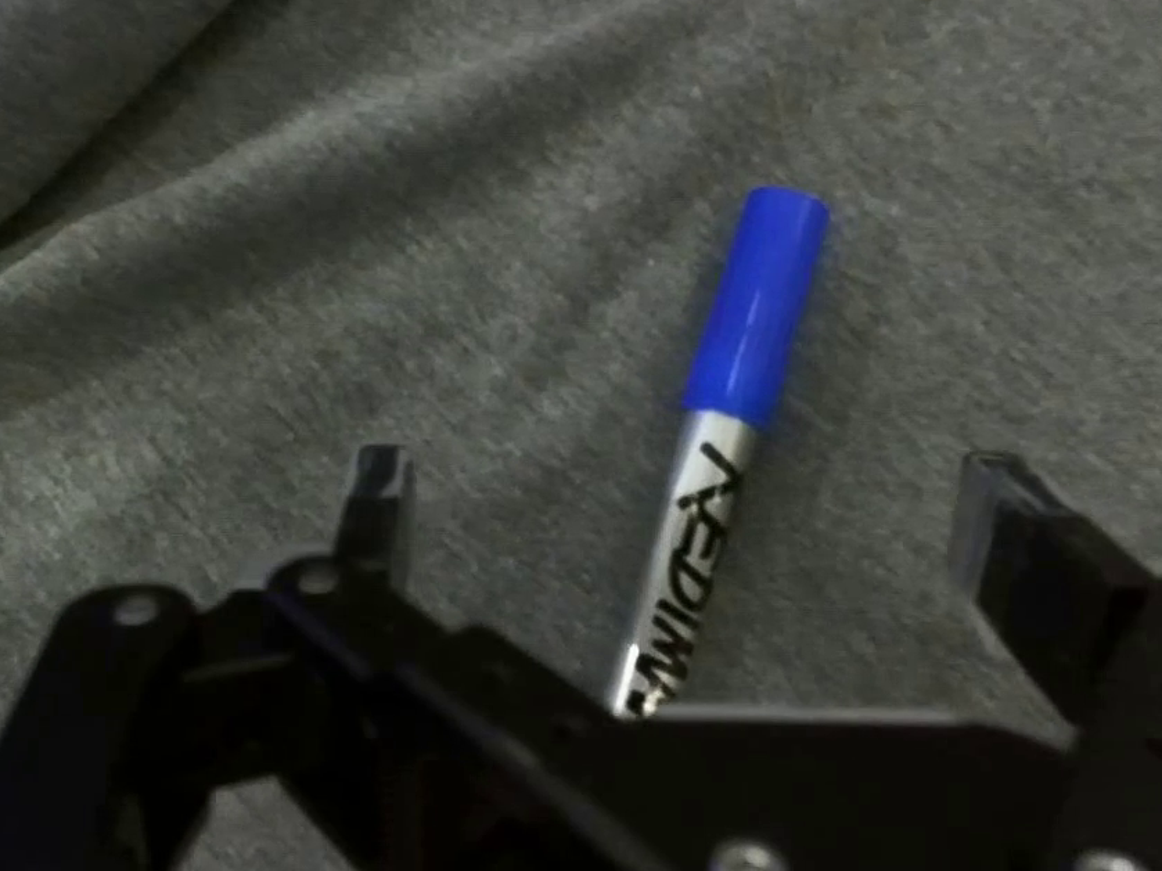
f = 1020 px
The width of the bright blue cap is 1.6 cm.
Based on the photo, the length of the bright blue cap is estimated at 4.4 cm.
